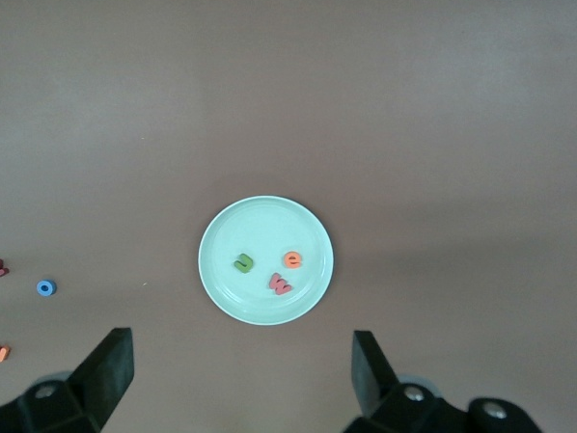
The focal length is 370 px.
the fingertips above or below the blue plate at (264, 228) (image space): below
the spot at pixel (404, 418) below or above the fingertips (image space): below
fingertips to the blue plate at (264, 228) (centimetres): 39.4
